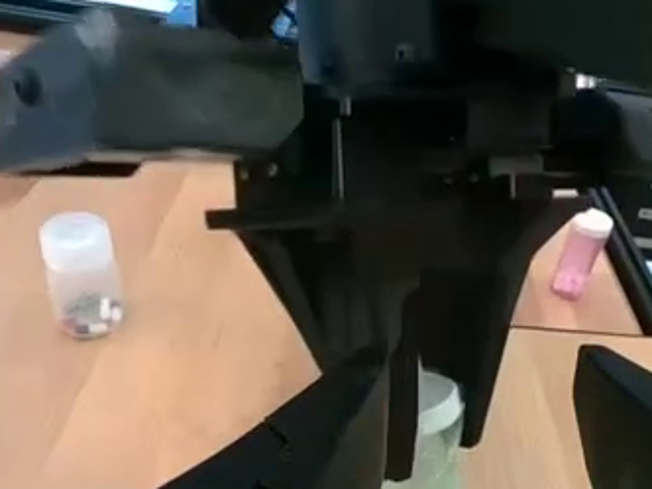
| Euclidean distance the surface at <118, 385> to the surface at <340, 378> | 10.9 inches |
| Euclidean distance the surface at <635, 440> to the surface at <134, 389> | 11.8 inches |
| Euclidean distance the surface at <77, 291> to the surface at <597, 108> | 10.7 inches |
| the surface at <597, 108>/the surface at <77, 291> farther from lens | The surface at <77, 291> |
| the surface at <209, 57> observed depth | 4.0 inches |
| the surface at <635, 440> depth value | 3.0 inches |
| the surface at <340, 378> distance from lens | 3.6 inches |
